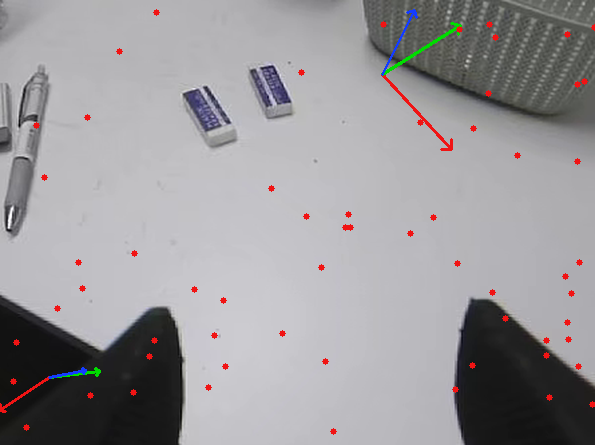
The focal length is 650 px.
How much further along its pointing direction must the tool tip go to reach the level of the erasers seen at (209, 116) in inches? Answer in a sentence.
Ignoring sideways offset, the erasers seen at (209, 116) are ahead of the fingertips along the gripper's axis by 13.5 inches.
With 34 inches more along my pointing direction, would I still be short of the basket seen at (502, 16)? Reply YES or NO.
NO
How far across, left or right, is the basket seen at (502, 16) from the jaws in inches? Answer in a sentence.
Centering the tool tip on the basket seen at (502, 16) calls for a sideways translation of 4.9 inches right.
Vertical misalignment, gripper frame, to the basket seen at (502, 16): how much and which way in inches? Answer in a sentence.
On the wrist cam picture, the basket seen at (502, 16) is away from where the fingers aim, vertically, by 0.6 inches up.
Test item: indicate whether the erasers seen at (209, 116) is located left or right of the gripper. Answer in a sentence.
Relative to my fingers, the erasers seen at (209, 116) are on my left.
